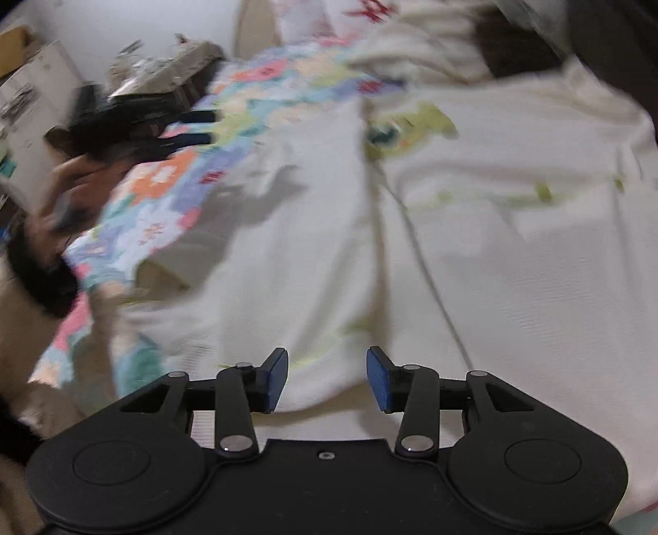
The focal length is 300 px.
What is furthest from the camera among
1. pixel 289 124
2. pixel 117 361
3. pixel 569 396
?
pixel 289 124

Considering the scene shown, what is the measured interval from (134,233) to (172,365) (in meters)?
0.323

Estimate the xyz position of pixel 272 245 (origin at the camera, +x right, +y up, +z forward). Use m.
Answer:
(-0.050, 0.042, 0.290)

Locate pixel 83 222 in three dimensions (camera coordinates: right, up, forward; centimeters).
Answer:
(-25.8, 7.1, 24.8)

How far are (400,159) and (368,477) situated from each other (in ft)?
1.041

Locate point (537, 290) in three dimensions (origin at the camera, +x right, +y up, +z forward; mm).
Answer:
(150, -2, 180)

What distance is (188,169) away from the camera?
0.507m

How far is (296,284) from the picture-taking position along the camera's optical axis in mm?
257

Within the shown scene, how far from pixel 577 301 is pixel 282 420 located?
0.225 metres

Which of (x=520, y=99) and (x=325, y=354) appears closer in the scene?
(x=325, y=354)

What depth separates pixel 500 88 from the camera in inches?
13.03

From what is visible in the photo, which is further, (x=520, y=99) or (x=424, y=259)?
(x=520, y=99)

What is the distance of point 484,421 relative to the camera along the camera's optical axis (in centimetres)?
6.0

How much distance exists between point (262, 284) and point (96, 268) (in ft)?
1.208

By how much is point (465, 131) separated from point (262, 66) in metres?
0.764

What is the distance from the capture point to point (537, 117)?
0.927ft

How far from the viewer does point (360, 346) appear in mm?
208

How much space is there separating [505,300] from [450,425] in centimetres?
9.5

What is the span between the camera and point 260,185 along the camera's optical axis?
1.236 feet

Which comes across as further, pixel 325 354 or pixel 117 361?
pixel 117 361

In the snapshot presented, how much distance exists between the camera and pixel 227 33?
0.970 meters

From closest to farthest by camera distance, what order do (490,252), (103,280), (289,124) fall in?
(490,252)
(103,280)
(289,124)

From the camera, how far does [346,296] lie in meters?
0.231
